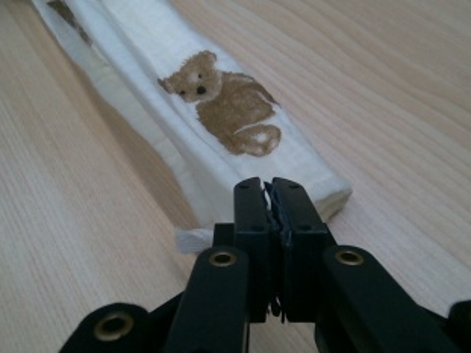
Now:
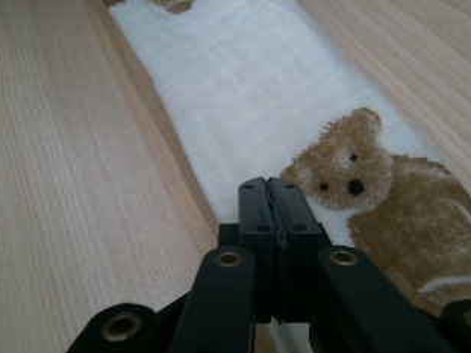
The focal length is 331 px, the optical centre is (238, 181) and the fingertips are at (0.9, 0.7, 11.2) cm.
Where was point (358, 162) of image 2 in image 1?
[203, 78]
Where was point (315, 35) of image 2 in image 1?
[175, 14]
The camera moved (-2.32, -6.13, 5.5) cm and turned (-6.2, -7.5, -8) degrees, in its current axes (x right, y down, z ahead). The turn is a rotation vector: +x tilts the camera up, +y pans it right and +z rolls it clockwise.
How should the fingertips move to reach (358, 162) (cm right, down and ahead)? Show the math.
Same point in image 1: (203, 78)
Lens distortion: small
Without the rotation = (203, 78) rotated by (6.2, 7.5, 8) degrees = (264, 37)
Disparity in y = 37 - 162 = -125 px
Pixels from centre = 37 - 181 = -144 px
Depth = (focal length * move down - pixels from centre * move ahead) / disparity = (331 * (-6.13) - (-144) * 5.5) / (-125) = (-2029.03 - (-792)) / (-125) = -1237.03 / (-125) = 9.9 cm
Right of the camera = (x - centre x) * depth / focal length = (358 - 238) * 9.9 / 331 = 3.6 cm
Down from the camera = (y - centre y) * depth / focal length = (162 - 181) * 9.9 / 331 = -0.6 cm
Offset = (right, down, depth) - fingertips = (3.6, -0.6, 9.9) - (0.9, 0.7, 11.2) = (2.7, -1.3, -1.3) cm
Would closing now pinch that exact spot? maybe
